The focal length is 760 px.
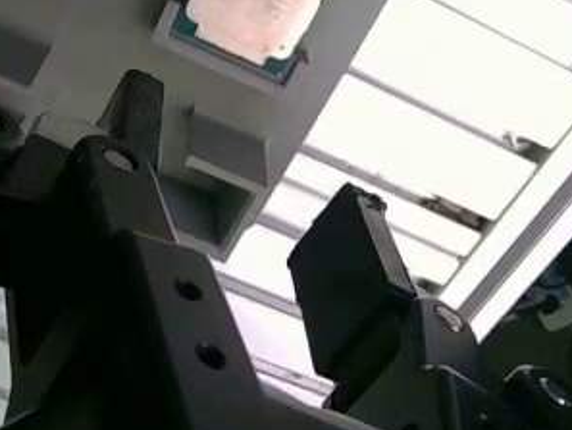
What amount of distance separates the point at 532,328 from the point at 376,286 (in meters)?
1.423

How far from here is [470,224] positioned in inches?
14.07

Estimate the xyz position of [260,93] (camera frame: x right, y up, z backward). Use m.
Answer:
(-0.010, 0.048, -0.305)

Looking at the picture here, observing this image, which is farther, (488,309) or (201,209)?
(488,309)

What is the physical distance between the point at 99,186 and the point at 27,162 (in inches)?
0.58

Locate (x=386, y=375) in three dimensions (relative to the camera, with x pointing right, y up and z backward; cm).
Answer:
(1.5, -2.4, -11.8)

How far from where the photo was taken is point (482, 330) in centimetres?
38.5

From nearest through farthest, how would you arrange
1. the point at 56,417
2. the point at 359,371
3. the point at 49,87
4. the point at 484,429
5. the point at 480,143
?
the point at 56,417, the point at 484,429, the point at 359,371, the point at 49,87, the point at 480,143

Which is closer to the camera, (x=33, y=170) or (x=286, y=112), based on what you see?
(x=33, y=170)

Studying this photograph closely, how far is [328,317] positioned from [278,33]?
0.529 ft

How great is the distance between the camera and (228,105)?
306mm

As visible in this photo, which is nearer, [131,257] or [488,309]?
[131,257]

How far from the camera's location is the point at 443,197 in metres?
0.345

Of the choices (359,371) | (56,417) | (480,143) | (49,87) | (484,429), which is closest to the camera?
(56,417)

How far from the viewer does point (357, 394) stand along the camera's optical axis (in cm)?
12.4

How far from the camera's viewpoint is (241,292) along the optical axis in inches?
14.42

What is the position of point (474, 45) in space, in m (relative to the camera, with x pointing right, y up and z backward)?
(0.073, 0.067, -0.309)

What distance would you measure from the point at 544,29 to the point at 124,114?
22.8cm

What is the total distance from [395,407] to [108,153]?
0.180 feet

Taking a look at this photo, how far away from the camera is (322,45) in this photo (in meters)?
0.295

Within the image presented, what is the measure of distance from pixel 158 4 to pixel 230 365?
228 millimetres

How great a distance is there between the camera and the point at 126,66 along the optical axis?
11.58 inches

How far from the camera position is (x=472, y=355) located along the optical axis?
0.397 feet
